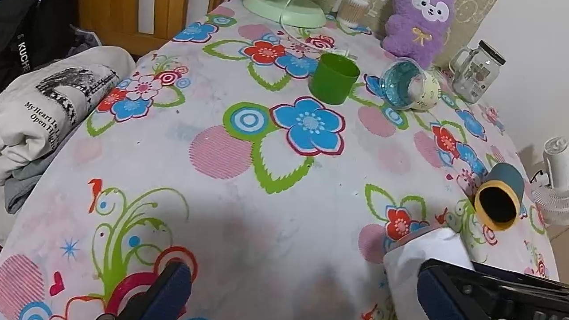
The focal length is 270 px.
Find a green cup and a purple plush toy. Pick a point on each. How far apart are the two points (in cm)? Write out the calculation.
Green cup: pixel (335, 75), depth ≈ 29.1 cm
Purple plush toy: pixel (416, 27), depth ≈ 45.7 cm
Offset in the image plane ≈ 28.3 cm
Depth offset = 45.7 − 29.1 = 16.6 cm
Straight-line distance = √(offset in the image plane² + depth offset²) = √(28.3² + 16.6²) = 32.8 cm
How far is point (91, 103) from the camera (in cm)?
34.6
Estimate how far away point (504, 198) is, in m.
0.31
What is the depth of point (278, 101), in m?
0.30
